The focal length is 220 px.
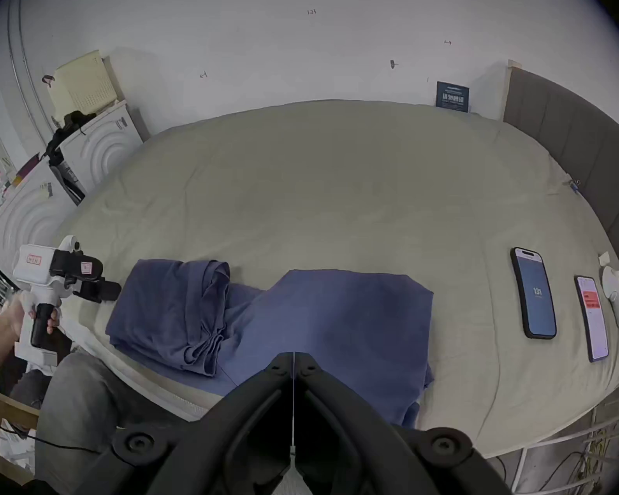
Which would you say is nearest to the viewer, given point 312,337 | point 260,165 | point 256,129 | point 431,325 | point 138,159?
point 312,337

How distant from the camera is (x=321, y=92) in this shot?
0.94 metres

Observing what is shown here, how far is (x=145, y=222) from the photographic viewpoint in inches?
16.50

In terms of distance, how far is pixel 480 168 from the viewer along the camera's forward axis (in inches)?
15.96

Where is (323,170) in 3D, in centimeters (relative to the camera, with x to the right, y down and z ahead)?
(3.0, -15.9, 44.0)

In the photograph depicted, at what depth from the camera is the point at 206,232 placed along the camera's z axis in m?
0.36

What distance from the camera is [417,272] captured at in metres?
0.27

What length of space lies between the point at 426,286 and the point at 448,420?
0.536 ft

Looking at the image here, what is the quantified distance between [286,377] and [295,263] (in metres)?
0.22

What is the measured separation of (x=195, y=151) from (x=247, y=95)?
0.60 metres

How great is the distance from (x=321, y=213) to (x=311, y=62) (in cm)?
95.3

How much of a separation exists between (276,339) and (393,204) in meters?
0.28

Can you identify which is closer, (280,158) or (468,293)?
(468,293)

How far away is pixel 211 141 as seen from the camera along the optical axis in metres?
0.70

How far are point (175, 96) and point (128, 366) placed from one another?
1.47m

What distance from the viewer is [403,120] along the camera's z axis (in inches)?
25.09

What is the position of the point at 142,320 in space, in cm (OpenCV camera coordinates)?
(-22.7, 9.8, 23.2)

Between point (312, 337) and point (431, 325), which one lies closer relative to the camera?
point (312, 337)

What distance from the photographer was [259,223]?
35.8 cm

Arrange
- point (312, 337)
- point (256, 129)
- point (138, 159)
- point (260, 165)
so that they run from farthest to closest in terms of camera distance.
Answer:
1. point (138, 159)
2. point (256, 129)
3. point (260, 165)
4. point (312, 337)

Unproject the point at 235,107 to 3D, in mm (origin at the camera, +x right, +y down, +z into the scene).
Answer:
(-407, -799, 1052)

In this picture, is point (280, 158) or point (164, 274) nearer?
point (164, 274)

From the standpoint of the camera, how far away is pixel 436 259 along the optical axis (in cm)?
27.5
